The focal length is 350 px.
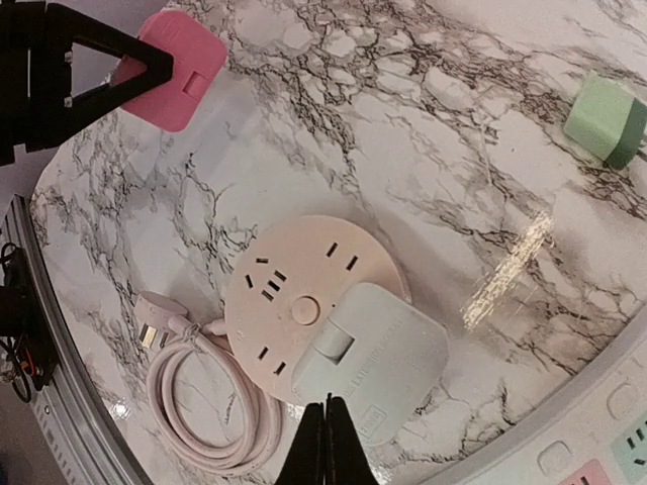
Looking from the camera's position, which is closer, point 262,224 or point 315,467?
point 315,467

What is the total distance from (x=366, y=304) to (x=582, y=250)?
127mm

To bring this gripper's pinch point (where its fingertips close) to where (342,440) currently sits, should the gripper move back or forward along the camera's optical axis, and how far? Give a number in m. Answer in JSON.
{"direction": "back", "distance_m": 0.022}

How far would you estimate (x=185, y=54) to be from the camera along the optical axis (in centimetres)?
17.0

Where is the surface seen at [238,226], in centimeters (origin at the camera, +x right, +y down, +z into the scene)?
(-5.3, -0.9, 23.4)

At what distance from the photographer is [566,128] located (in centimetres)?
16.0

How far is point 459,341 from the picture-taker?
6.69 inches

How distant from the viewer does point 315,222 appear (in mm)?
182

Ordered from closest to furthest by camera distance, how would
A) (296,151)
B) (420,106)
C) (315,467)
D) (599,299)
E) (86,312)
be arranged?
1. (315,467)
2. (599,299)
3. (420,106)
4. (296,151)
5. (86,312)

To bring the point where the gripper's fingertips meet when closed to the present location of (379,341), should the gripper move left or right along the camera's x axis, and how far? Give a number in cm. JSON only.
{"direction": "right", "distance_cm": 2.6}

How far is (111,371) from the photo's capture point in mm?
257

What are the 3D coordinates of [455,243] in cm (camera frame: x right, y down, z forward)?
(7.7, 0.2, 18.1)

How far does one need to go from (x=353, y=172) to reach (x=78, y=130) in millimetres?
157

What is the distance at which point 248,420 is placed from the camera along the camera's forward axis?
18.8 cm

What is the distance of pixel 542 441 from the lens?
0.118m

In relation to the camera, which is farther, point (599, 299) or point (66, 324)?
point (66, 324)

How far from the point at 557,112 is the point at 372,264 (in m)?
0.153

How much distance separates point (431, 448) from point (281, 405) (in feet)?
0.303

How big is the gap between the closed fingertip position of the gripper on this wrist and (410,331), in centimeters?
6.0

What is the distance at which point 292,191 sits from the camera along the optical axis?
0.737 ft

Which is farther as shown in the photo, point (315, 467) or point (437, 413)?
point (437, 413)

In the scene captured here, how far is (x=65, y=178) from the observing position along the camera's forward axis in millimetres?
350

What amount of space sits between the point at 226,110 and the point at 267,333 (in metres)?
0.181

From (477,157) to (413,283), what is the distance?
8.3 cm

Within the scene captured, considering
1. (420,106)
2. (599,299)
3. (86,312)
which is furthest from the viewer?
(86,312)

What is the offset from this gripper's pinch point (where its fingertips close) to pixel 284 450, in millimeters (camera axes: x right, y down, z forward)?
(-20, 78, 96)

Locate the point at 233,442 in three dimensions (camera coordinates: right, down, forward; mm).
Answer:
(-55, 134, 201)
